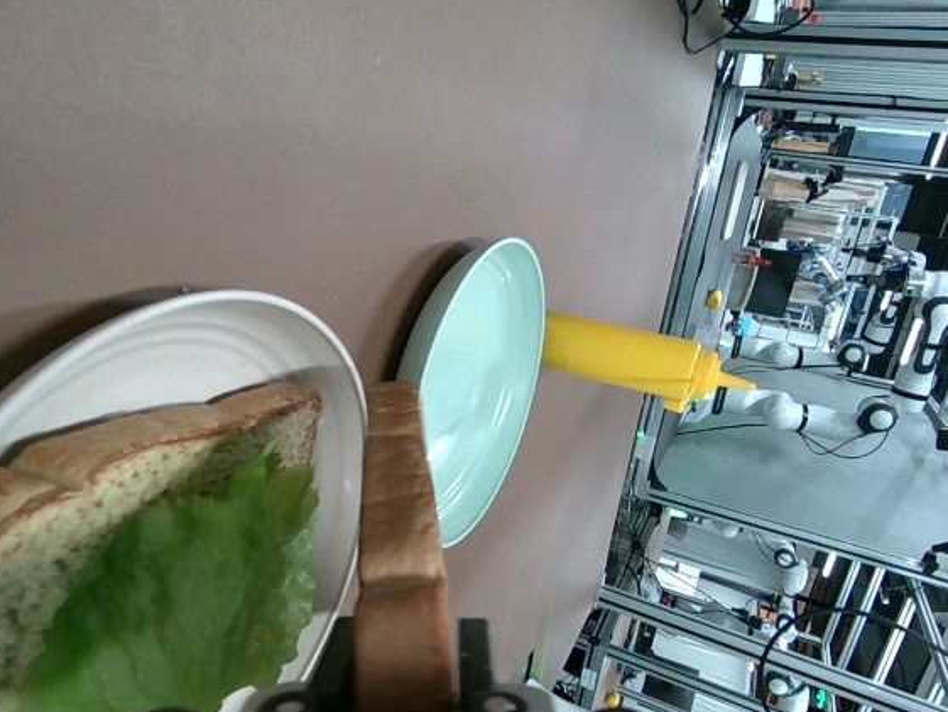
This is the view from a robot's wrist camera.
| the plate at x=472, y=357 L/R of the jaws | right |
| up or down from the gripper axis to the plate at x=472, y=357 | up |
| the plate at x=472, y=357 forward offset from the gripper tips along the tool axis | 28.5 centimetres |
